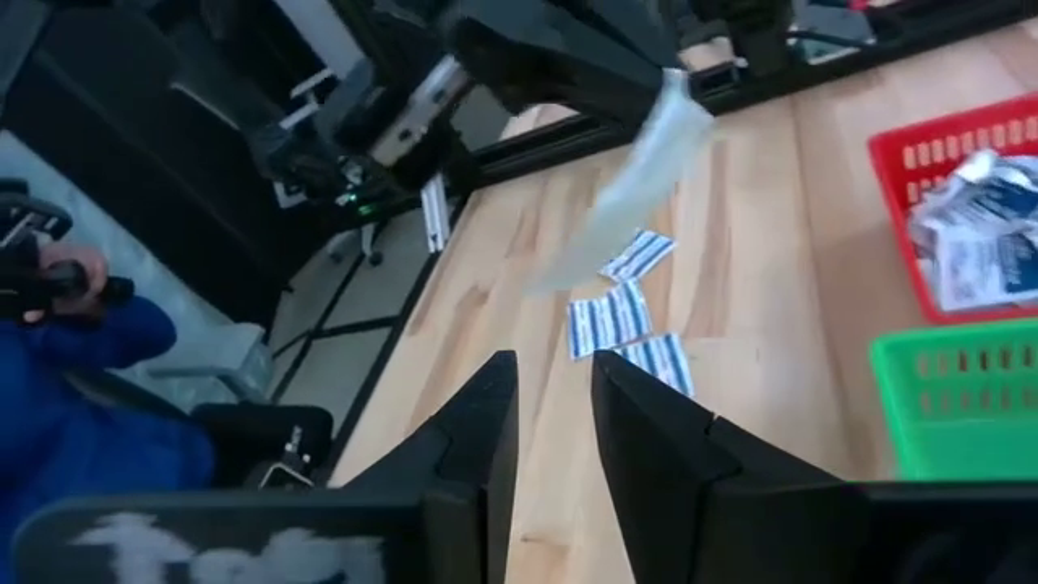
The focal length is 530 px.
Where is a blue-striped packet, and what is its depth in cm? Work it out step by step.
Location: (610, 322)
Opposite edges: (568, 331), (646, 305)
Size in the image = √((646 − 568)² + (331 − 305)²) = 82 px
Real size ≈ 6.4 cm
Depth = focal length × real size ÷ size in the image = 530 × 6.4 ÷ 82 = 41.4 cm
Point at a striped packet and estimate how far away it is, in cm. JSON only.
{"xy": [651, 245], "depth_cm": 44.3}
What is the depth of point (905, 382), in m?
0.240
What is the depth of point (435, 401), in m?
0.441
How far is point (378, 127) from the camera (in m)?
0.201
